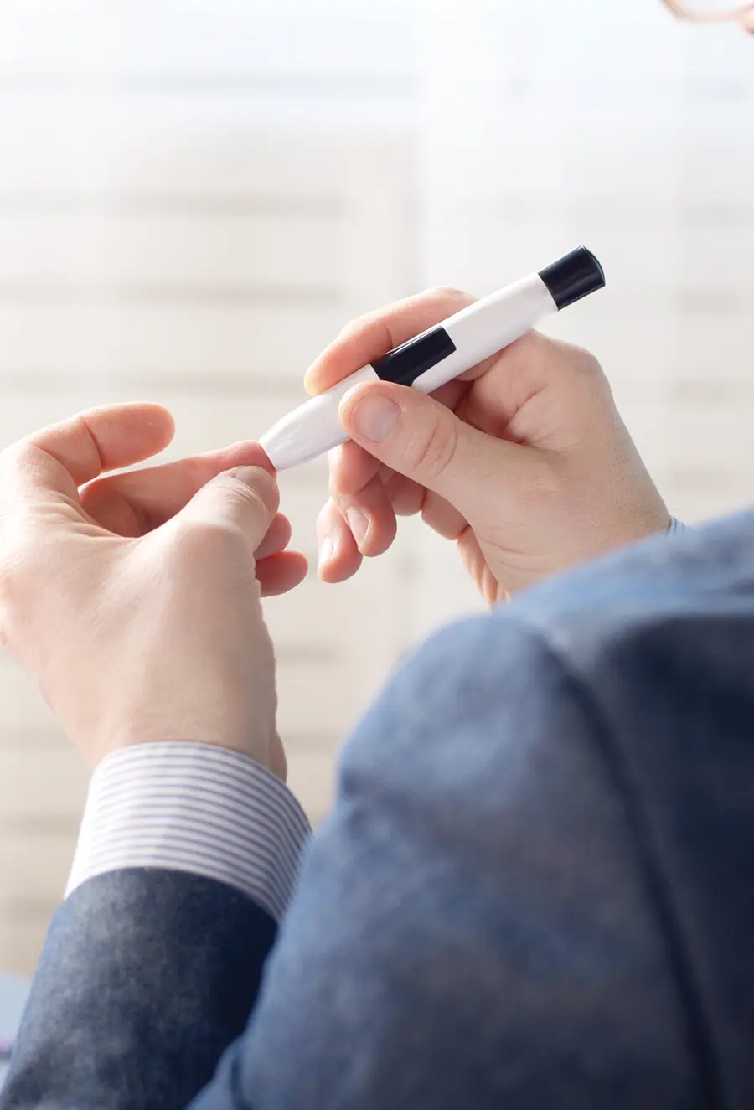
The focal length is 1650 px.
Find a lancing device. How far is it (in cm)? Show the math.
Position in the image: (440, 353)
Opposite edges: (266, 453), (596, 263)
Apparent size = sqrt((596 - 266)^2 + (453 - 263)^2) = 381 px
Physical size: about 11.8 cm
Distance from the camera = focal length * physical size / apparent size = 1650 * 11.8 / 381 = 51.1 cm
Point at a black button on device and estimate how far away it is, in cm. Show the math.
Position in the image: (415, 358)
Opposite edges: (378, 376), (451, 338)
Apparent size = sqrt((451 - 378)^2 + (376 - 338)^2) = 82 px
Physical size: about 2.6 cm
Distance from the camera = focal length * physical size / apparent size = 1650 * 2.6 / 82 = 52.3 cm
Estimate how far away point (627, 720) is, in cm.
28.0
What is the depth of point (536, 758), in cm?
28.3
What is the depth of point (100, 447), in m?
0.502
